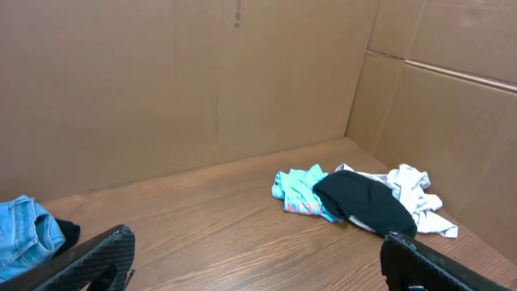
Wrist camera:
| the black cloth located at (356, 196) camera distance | 83cm. |
